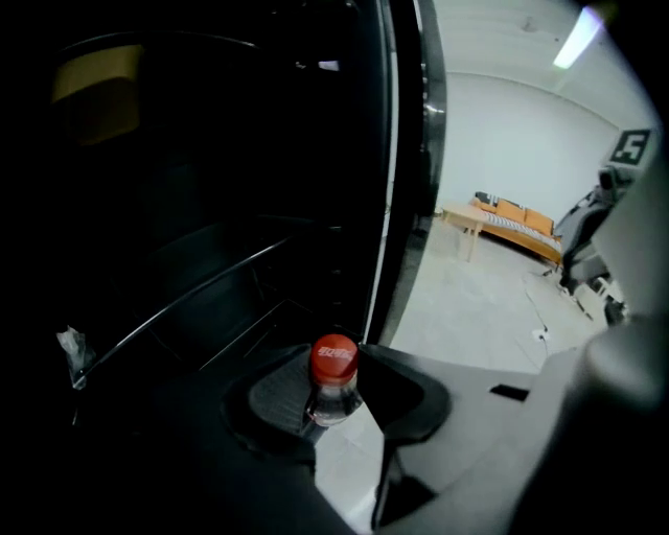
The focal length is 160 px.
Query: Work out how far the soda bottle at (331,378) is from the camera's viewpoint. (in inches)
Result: 3.3 in
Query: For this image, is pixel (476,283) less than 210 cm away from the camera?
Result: yes
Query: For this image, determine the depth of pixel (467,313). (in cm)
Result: 87.1 cm
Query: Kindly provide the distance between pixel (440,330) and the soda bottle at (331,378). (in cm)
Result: 98.8 cm
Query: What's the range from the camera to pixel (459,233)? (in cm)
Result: 209.1 cm
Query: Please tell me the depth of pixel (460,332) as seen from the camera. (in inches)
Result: 30.1 in
